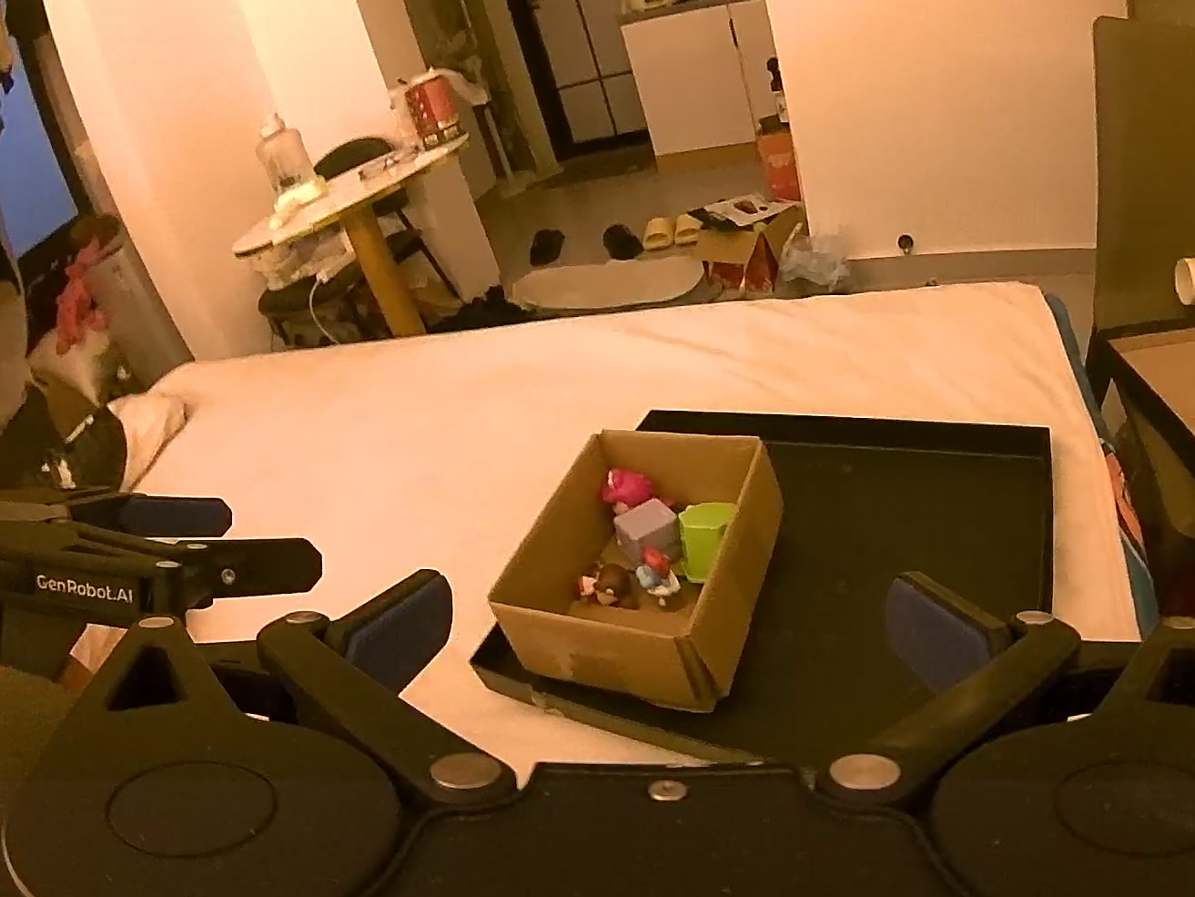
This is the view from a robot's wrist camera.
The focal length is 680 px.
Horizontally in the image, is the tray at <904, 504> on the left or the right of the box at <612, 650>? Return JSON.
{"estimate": "right"}
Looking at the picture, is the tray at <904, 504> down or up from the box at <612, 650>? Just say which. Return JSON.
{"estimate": "up"}
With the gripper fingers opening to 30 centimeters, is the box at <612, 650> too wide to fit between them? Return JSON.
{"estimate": false}
